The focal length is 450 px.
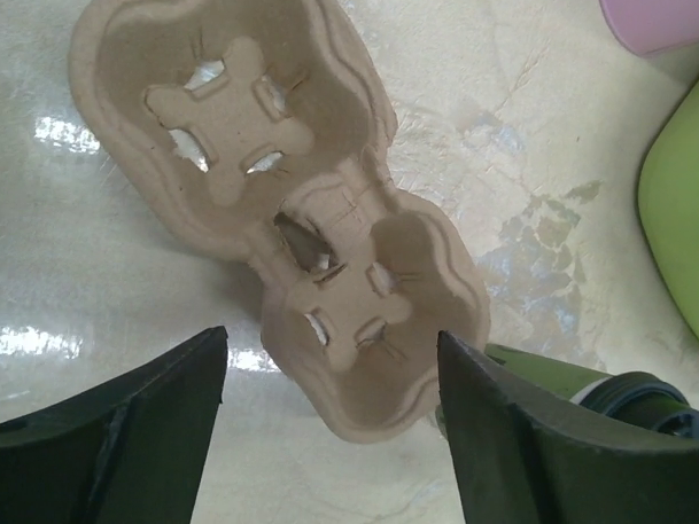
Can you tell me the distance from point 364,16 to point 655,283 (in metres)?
0.30

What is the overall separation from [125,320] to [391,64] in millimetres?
181

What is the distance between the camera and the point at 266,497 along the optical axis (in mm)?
235

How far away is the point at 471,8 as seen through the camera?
9.82 inches

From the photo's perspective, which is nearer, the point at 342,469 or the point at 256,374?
the point at 256,374

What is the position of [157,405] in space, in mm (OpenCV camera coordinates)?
(-41, 31, 96)

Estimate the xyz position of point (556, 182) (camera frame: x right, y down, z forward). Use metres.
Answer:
(0.135, -0.052, 0.290)

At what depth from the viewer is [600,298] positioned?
12.62 inches

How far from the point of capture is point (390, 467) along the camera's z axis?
10.42 inches

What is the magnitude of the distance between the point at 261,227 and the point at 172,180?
0.04m

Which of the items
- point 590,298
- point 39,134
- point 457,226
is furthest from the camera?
point 590,298

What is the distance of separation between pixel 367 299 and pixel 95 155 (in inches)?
5.72

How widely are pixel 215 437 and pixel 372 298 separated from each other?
0.11m

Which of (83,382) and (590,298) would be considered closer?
(83,382)

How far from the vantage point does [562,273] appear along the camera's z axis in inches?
11.90

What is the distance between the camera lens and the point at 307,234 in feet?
0.64

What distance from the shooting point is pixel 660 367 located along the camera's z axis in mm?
360

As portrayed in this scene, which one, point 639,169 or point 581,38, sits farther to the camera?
point 639,169

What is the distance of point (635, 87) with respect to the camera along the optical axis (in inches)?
12.16

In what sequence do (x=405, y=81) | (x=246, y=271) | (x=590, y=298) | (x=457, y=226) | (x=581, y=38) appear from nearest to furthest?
1. (x=246, y=271)
2. (x=405, y=81)
3. (x=457, y=226)
4. (x=581, y=38)
5. (x=590, y=298)

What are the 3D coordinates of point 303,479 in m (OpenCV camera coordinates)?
(-0.025, 0.119, 0.242)

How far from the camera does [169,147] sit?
180 mm

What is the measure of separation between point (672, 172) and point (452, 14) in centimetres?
17.6
